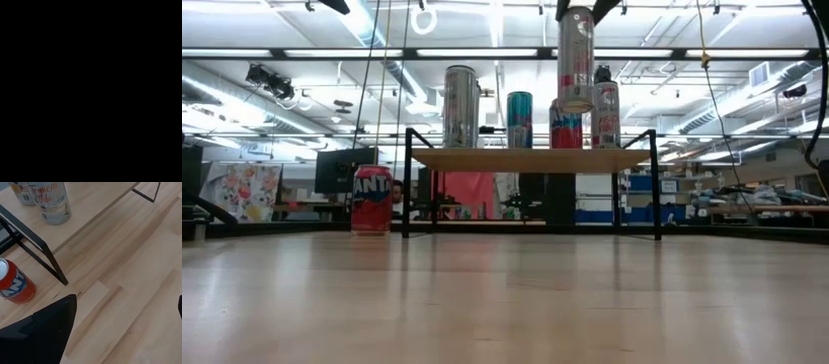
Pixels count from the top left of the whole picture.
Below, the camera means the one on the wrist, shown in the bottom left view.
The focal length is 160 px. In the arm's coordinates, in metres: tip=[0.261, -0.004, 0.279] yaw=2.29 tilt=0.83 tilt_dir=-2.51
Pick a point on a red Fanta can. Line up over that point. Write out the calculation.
Red Fanta can: at (4, 279)
Spot straight below the gripper: (107, 342)
Offset right in the picture: about -0.191 m
Offset up in the picture: about 0.093 m
Picture right, in the arm's axes = (cos(yaw), sin(yaw)) = (cos(2.29), sin(2.29)) = (-0.659, 0.752)
Picture up, in the arm's axes = (-sin(yaw), cos(yaw)) = (-0.752, -0.659)
Move = offset right * picture right + offset up * picture up = -0.191 * (-0.659, 0.752) + 0.093 * (-0.752, -0.659) = (0.056, -0.205) m
New position = tip + move = (0.261, -0.004) + (0.056, -0.205) = (0.317, -0.209) m
Distance to move = sqrt(0.056^2 + (-0.205)^2) = 0.213 m
Lined up already (within 0.02 m)? 0.213 >= 0.02, so no
